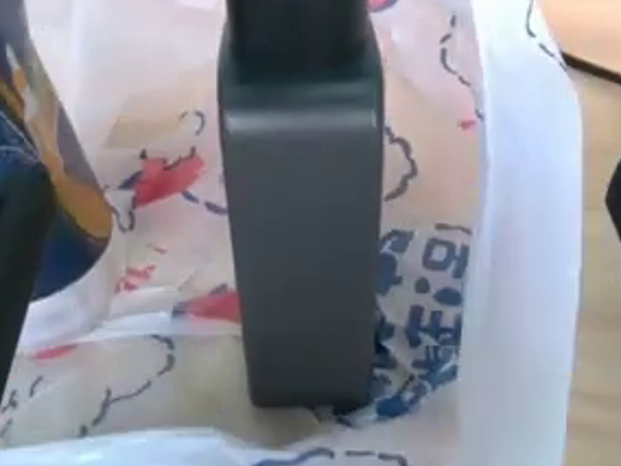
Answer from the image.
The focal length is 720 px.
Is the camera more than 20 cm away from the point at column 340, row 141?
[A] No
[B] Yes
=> A
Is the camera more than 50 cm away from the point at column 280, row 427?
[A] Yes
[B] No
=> B
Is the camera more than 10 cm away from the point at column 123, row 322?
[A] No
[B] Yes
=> B
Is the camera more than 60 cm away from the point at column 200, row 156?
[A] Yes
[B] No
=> B
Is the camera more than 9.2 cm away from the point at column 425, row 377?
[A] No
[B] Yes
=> B
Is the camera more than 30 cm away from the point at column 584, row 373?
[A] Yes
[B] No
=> B
